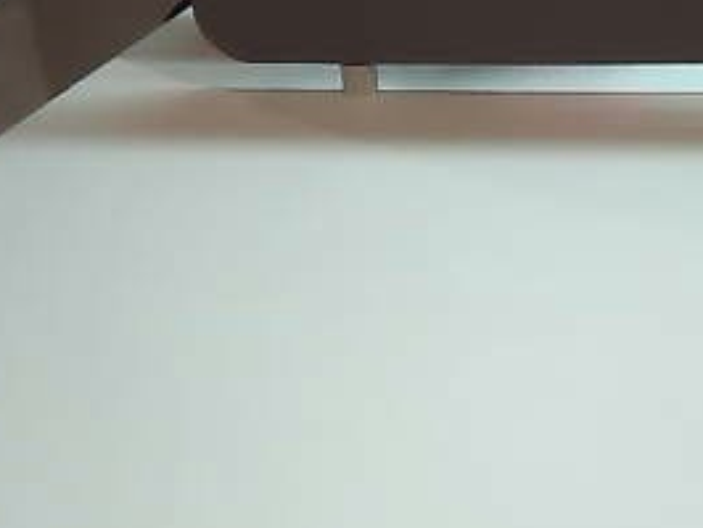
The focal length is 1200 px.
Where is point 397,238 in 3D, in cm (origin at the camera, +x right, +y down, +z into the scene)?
(2.3, -1.2, 59.8)

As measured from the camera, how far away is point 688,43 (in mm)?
757

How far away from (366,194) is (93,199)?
147mm

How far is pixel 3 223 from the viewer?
659 millimetres

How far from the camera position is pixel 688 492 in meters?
0.38

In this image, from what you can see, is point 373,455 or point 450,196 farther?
point 450,196

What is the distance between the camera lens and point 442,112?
781mm

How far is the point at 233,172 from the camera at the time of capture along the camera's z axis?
70.5 centimetres

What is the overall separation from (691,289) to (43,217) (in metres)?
0.34

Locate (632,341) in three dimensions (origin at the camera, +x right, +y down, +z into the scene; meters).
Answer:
(0.113, 0.031, 0.476)

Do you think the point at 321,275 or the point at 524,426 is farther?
the point at 321,275

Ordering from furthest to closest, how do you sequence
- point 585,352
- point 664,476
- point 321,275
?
1. point 321,275
2. point 585,352
3. point 664,476

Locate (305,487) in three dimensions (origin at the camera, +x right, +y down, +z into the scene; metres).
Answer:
(-0.016, 0.075, 0.406)

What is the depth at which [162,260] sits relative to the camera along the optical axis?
0.60m

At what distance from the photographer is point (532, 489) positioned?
1.277 feet

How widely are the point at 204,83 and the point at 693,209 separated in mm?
407

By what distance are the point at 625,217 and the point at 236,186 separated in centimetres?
21.9

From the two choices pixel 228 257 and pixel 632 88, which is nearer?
pixel 228 257

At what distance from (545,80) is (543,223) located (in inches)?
9.44

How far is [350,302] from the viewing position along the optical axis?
53.5cm

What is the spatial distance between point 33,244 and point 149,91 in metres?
0.26

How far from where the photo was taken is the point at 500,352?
480mm

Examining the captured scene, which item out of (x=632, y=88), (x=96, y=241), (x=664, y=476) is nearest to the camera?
(x=664, y=476)
